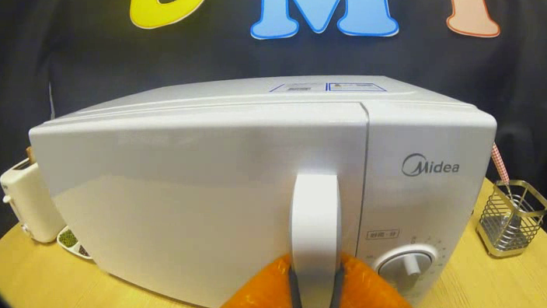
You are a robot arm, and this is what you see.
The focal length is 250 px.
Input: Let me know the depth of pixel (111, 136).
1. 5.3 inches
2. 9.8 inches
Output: 1
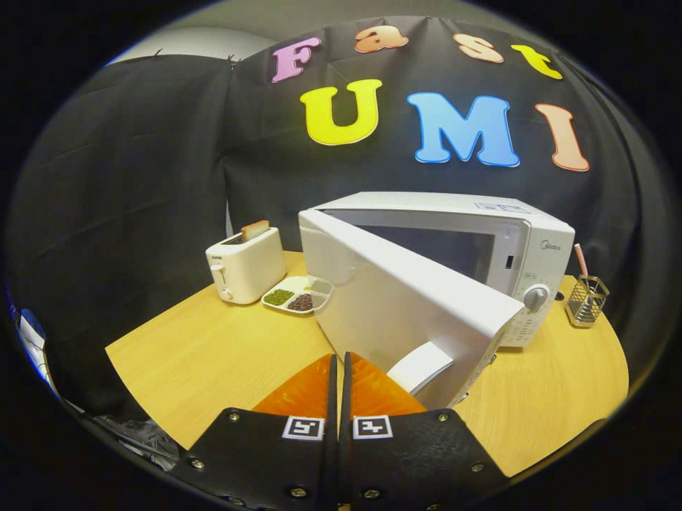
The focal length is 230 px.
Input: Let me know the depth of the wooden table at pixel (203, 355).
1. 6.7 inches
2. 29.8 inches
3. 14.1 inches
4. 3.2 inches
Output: 3
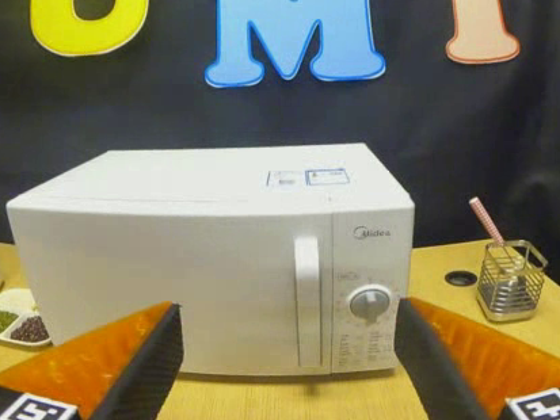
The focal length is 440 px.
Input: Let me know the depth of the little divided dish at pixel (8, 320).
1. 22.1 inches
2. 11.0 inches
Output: 1
